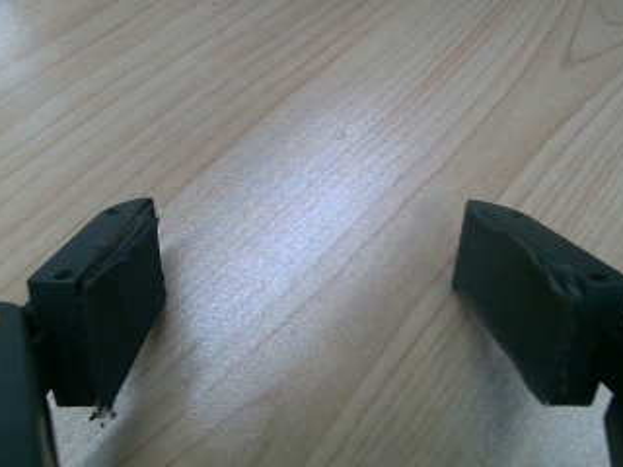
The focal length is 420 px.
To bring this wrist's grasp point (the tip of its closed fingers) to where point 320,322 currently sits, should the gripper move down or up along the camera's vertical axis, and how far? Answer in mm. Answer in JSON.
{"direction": "down", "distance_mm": 19}

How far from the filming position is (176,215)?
0.361ft

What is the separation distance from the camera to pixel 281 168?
119 millimetres

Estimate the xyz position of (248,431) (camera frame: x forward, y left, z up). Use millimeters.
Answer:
(90, 14, -42)

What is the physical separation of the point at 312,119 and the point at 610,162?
0.088m

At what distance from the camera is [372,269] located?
10.8 cm

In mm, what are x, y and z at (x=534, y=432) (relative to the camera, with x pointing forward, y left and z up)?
(95, -48, -43)

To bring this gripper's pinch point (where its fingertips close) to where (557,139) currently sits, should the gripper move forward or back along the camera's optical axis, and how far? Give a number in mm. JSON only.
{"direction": "forward", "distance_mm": 19}

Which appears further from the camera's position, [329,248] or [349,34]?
[349,34]

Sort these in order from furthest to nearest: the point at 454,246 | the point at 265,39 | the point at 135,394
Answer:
1. the point at 265,39
2. the point at 454,246
3. the point at 135,394

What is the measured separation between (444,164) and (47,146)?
114 mm

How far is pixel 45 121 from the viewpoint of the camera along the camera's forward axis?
120 mm

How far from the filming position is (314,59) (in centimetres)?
13.9

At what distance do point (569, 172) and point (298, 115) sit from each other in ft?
0.263

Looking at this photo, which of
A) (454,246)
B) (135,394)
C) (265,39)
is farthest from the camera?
(265,39)

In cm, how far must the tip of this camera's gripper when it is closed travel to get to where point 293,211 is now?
1.1

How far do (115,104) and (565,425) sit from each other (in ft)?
0.472

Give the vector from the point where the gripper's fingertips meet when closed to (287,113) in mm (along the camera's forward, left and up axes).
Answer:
(16, 10, 38)

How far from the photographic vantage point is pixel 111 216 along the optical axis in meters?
0.078

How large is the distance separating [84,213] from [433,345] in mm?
94

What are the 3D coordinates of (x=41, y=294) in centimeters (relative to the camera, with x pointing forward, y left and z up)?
(5.9, 3.9, -0.9)

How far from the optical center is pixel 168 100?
0.415ft

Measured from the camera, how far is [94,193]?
4.37 inches

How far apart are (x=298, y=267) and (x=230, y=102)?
0.058 meters

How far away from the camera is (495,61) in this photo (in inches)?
5.67

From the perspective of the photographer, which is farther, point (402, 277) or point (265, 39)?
point (265, 39)

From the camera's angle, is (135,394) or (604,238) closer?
(135,394)
